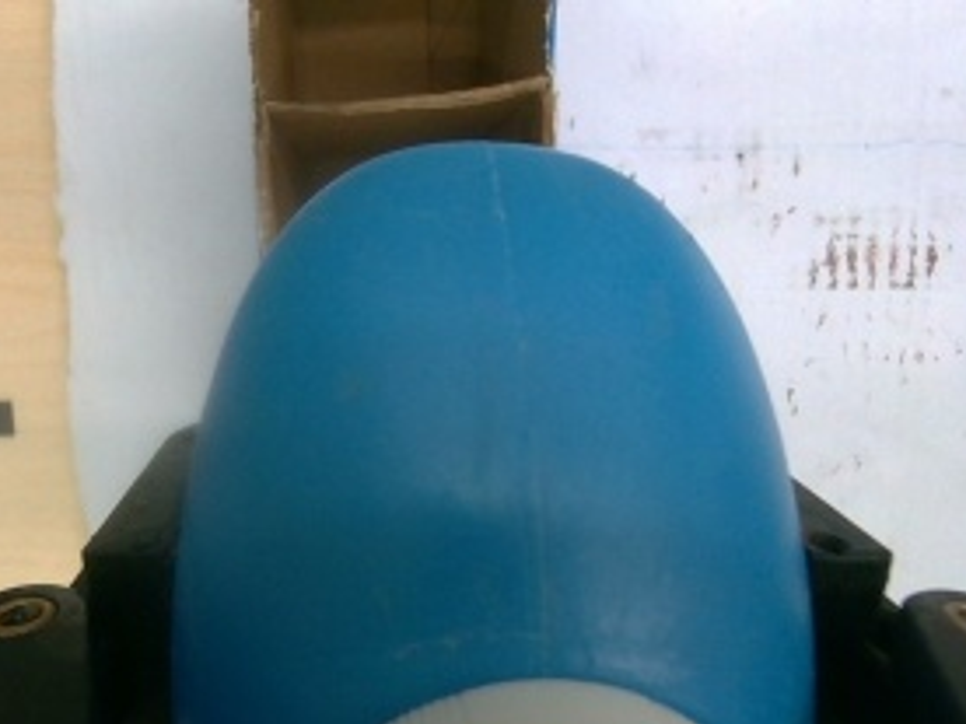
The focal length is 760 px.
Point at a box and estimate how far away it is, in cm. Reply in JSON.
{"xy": [386, 75], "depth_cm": 40.5}
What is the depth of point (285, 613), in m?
0.066
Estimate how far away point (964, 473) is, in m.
0.450
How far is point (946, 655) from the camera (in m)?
0.065
